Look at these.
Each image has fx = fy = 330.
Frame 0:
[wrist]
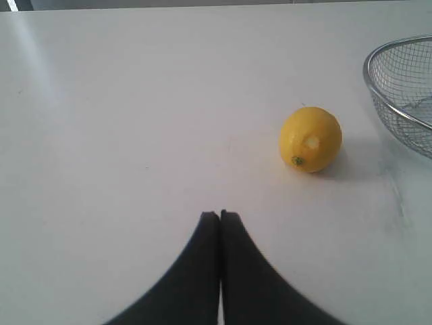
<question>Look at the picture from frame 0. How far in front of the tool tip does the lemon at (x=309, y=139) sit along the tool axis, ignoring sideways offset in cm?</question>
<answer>16.9</answer>
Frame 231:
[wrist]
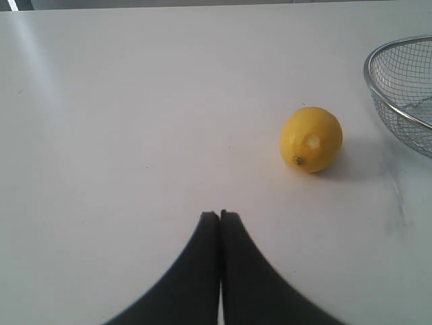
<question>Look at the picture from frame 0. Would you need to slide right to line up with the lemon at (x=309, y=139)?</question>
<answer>Yep</answer>
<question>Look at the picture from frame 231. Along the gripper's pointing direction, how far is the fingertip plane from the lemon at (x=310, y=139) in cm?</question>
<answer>16.9</answer>
